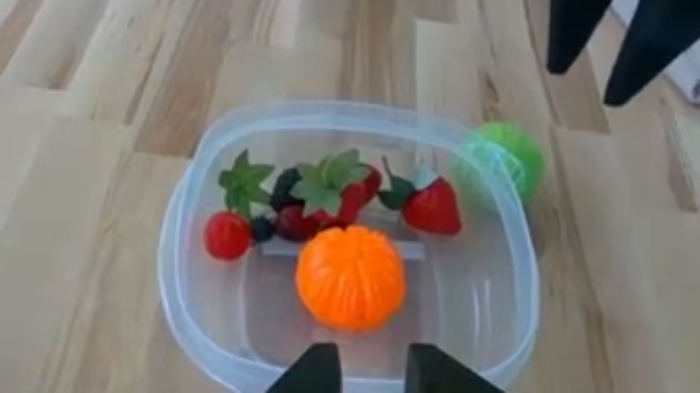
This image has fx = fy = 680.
Which way, left or right, is the correct direction to pan the camera to centre the green ball?
=> right
If the green ball were slid straight up to the top edge of the photo, would it still be in the right half?
=> yes
With y pointing up, when moving the mouse from the small red tomato near x=227, y=236 to the green ball, is the vertical offset negative or positive?
=> positive
From the camera's view, which side of the strawberry near x=426, y=204 should you push, left or right, to slide it toward the small red tomato near x=227, y=236?
=> right
If a vertical line swept across the image from left to right, which would it hit last: the small red tomato near x=227, y=236 or the strawberry near x=426, y=204?
=> the strawberry
When a scanner sweeps this picture from top to bottom, does it reach the green ball earlier than the small red tomato near x=227, y=236?
=> yes
